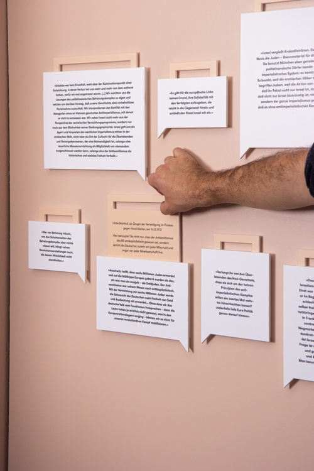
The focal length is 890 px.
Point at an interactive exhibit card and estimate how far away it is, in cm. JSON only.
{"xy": [95, 120], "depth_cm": 146.5}
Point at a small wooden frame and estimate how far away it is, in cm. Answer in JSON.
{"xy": [96, 59], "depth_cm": 145.3}
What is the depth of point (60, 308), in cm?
153.8
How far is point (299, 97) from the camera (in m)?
1.308
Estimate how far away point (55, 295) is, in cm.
154.2
